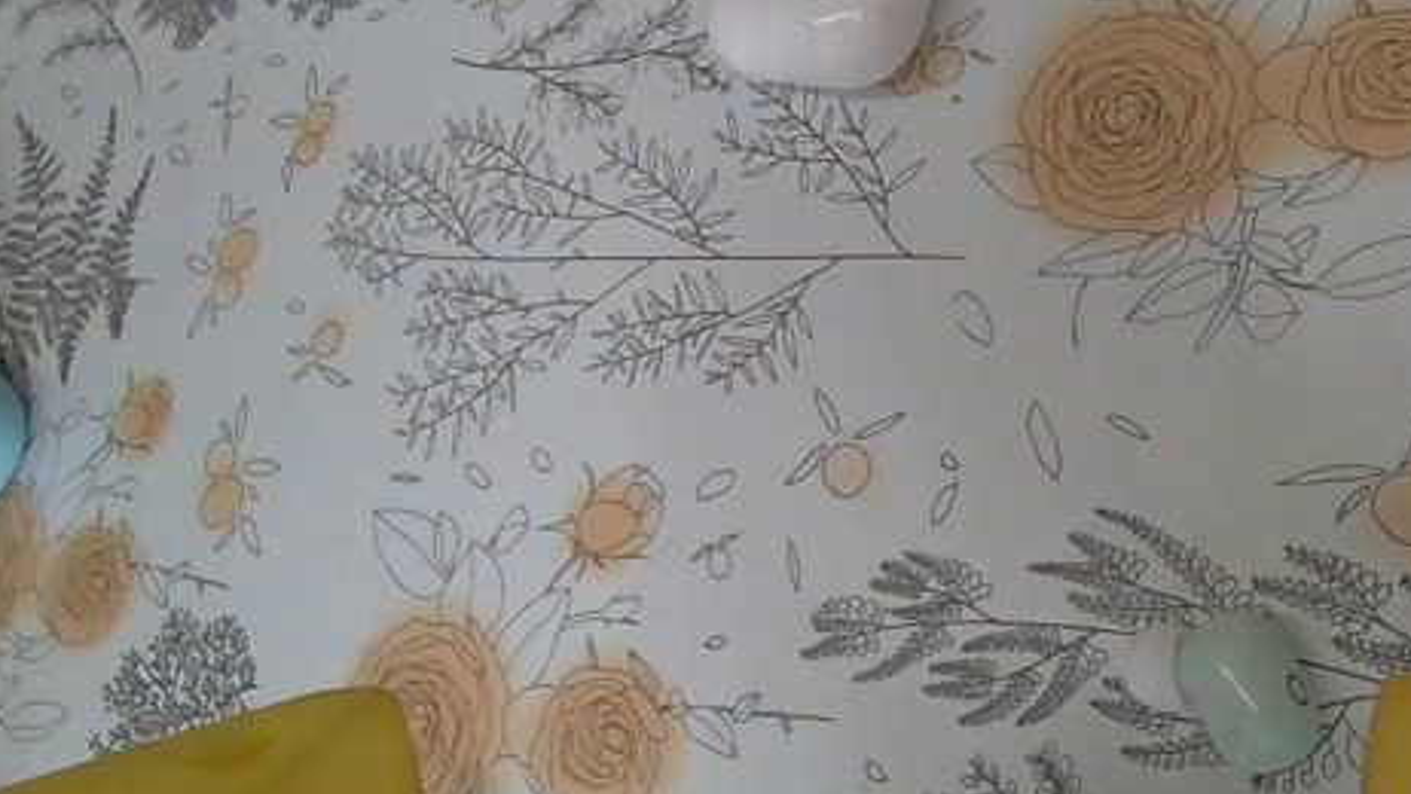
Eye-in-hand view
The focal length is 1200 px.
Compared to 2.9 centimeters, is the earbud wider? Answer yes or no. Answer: No.
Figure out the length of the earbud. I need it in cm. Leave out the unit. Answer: 2.6
